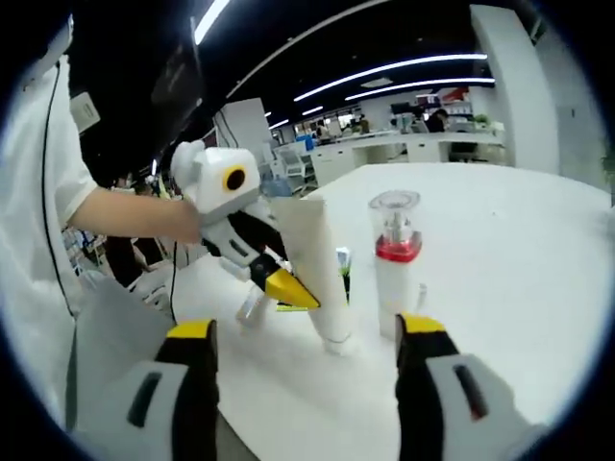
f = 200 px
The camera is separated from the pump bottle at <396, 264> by 15.1 cm.
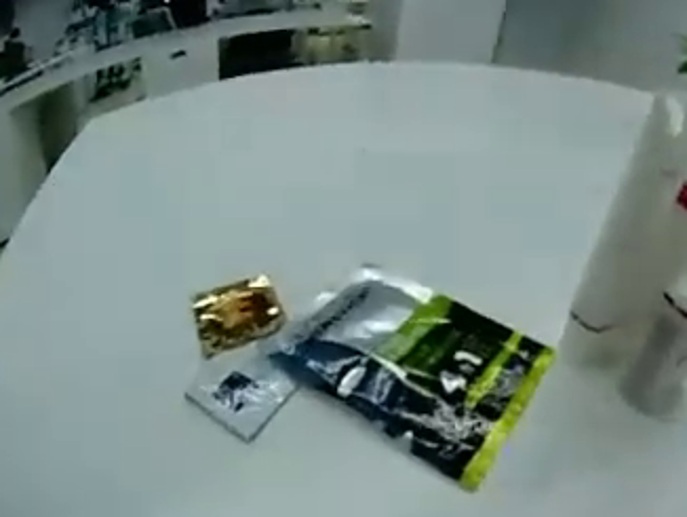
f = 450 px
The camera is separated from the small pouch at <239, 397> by 25.4 cm.
